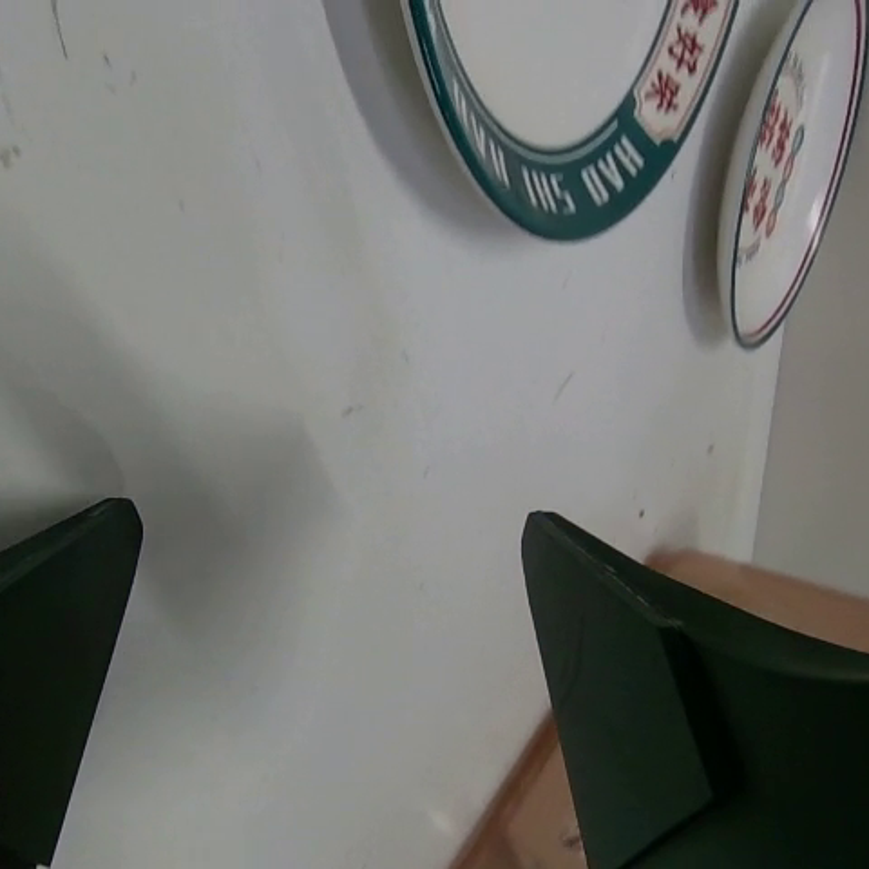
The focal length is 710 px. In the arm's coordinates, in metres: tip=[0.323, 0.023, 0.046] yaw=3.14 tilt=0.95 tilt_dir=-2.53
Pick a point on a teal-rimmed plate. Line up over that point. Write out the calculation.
Teal-rimmed plate: at (554, 109)
Spot straight below the gripper: (215, 469)
Offset right in the image: about 0.132 m
Offset up in the image: about 0.084 m
Image right, in the arm's axes = (cos(yaw), sin(yaw)) = (cos(3.14), sin(3.14)) = (-1.000, 0.002)
Image up, in the arm's axes = (-sin(yaw), cos(yaw)) = (-0.002, -1.000)
Move = offset right * image right + offset up * image up = 0.132 * (-1.000, 0.002) + 0.084 * (-0.002, -1.000) = (-0.132, -0.084) m
Goal = tip + move = (0.323, 0.023) + (-0.132, -0.084) = (0.191, -0.061) m
Length of the move = sqrt((-0.132)^2 + (-0.084)^2) = 0.156 m
Already lined up (within 0.02 m)? 0.156 >= 0.02, so no
